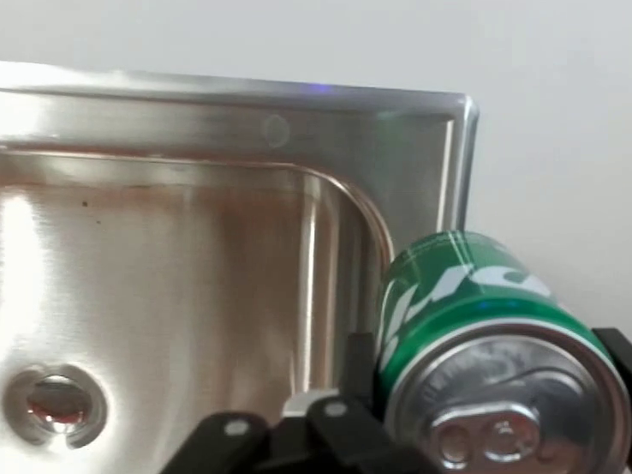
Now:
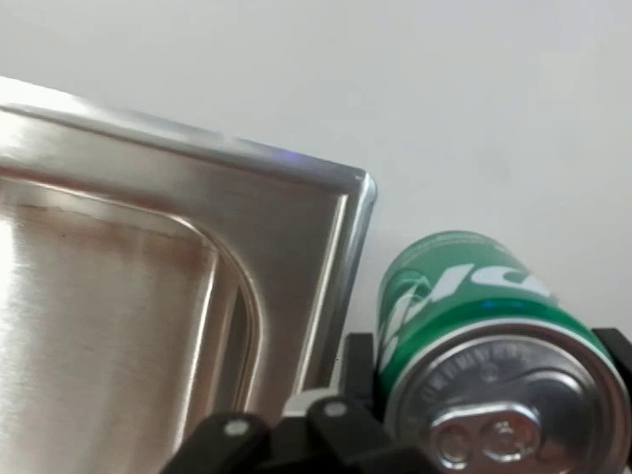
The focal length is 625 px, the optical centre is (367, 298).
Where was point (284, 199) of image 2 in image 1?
[395, 133]
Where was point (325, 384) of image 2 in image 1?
hidden
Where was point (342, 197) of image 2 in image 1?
[449, 123]
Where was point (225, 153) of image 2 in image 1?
[335, 101]
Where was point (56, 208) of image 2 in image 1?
[156, 182]
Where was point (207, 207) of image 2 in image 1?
[326, 153]
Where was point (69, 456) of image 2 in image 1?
[208, 403]
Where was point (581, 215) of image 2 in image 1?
out of view
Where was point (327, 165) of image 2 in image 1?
[429, 95]
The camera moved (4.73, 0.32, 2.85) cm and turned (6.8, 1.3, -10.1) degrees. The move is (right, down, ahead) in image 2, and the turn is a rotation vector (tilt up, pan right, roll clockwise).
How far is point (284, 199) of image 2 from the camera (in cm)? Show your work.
Same point in image 1: (395, 133)
Lens distortion: small
Without the rotation = (395, 133) rotated by (-6.8, -1.3, 10.1) degrees = (402, 216)
Disparity in x = 402 - 284 = 118 px
Pixels from centre = 402 - 367 = 35 px
Depth = (focal length * move right - pixels from centre * move ahead) / disparity = (625 * 4.73 - 35 * 2.85) / 118 = (2956.25 - 99.75) / 118 = 2856.5 / 118 = 24.2 cm
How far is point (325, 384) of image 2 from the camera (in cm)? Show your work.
Same point in image 1: hidden, so can't triangulate
Depth ≈ 26.0 cm
